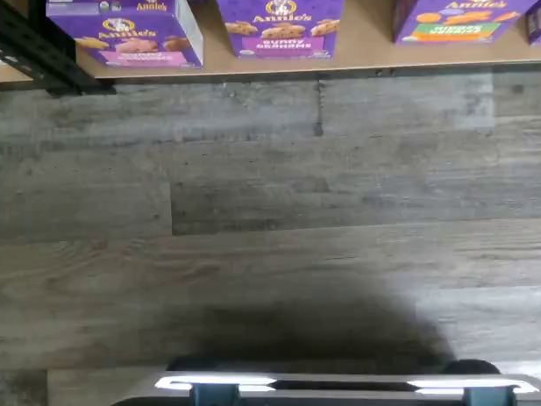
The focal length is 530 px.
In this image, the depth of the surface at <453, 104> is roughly 81 centimeters.
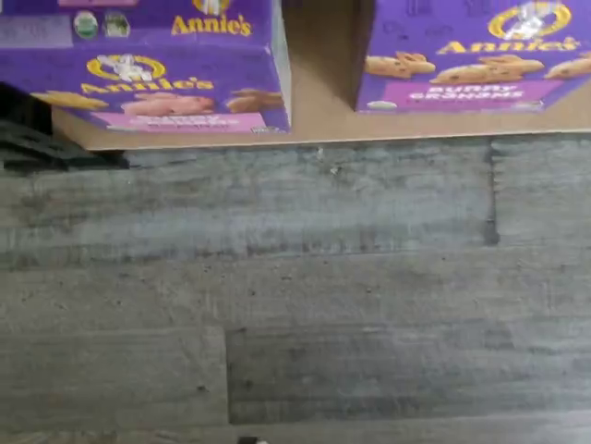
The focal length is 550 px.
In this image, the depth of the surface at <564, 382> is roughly 48 centimeters.
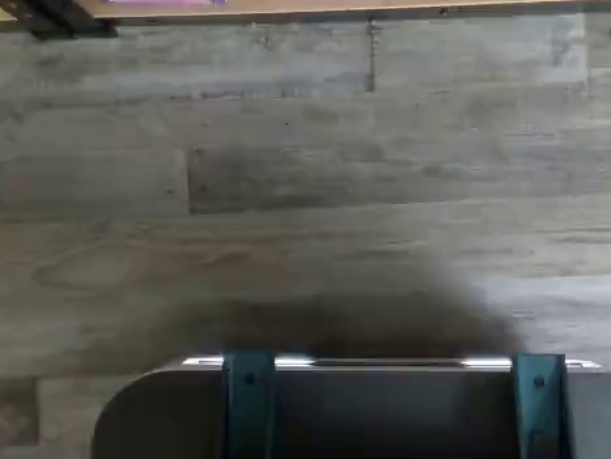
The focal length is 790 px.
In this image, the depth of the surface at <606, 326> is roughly 96 centimeters.
